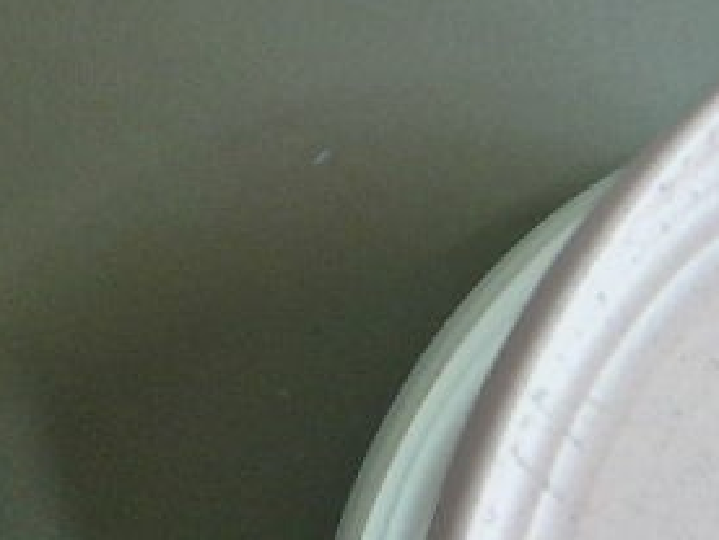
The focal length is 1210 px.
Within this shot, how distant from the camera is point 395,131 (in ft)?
0.76

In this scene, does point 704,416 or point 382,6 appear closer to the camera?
point 704,416

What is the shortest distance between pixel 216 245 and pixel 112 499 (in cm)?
4.9

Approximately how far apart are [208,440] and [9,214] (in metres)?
0.06

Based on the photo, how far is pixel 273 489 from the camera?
230 mm

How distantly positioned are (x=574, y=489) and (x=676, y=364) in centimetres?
2.6

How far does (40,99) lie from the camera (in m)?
0.20

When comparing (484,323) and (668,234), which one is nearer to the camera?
(668,234)

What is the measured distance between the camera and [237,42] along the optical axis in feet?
0.71

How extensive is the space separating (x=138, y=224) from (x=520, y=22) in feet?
0.29

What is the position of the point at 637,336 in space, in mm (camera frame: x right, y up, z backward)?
(44, -10, -196)

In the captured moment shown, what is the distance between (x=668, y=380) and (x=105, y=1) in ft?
0.37

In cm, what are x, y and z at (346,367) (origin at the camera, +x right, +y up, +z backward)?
(-0.3, -1.8, -23.3)

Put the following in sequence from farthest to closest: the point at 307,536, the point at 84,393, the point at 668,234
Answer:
the point at 307,536 → the point at 84,393 → the point at 668,234

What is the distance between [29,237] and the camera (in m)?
0.21

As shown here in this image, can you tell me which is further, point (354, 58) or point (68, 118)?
point (354, 58)

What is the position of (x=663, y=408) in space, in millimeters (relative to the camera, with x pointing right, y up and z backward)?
(49, -22, -199)

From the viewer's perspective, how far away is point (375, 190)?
231 mm

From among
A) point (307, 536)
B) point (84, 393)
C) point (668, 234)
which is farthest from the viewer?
point (307, 536)

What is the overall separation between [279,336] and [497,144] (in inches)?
2.30

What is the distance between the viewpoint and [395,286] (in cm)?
23.5

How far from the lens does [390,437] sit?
224 mm

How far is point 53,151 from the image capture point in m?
0.21
